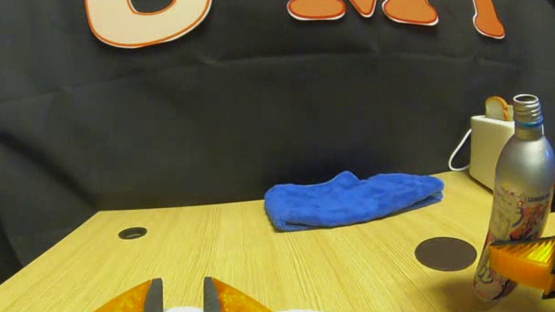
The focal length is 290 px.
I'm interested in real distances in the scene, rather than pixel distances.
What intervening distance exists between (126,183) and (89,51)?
349mm

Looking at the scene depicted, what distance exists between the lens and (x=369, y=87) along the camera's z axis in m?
0.582

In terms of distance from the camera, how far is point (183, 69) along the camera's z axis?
522mm

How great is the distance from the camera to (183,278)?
12.95 inches

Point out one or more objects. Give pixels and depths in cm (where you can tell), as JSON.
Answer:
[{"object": "dark round coaster", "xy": [445, 253]}, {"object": "blue towel", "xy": [352, 200], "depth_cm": 50.8}, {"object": "bottle", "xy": [520, 188]}, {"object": "wooden table", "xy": [284, 265], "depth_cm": 36.1}]

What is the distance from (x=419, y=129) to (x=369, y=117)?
139 millimetres

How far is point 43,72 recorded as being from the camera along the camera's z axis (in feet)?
1.487

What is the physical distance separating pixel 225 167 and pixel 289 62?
0.906 feet

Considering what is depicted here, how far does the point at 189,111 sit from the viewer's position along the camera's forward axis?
0.550 meters

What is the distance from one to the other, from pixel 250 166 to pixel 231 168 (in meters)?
0.040

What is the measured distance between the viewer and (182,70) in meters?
0.523

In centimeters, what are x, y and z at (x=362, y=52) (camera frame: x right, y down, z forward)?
(19.4, -23.5, 55.7)

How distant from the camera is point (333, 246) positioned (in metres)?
0.404

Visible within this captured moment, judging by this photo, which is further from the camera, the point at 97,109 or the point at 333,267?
the point at 97,109

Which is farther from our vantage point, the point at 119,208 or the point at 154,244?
the point at 119,208

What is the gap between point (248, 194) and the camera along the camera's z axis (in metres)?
0.625

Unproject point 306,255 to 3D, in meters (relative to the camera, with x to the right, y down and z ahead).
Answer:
(0.049, 0.153, 0.384)

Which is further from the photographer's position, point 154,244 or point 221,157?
point 221,157
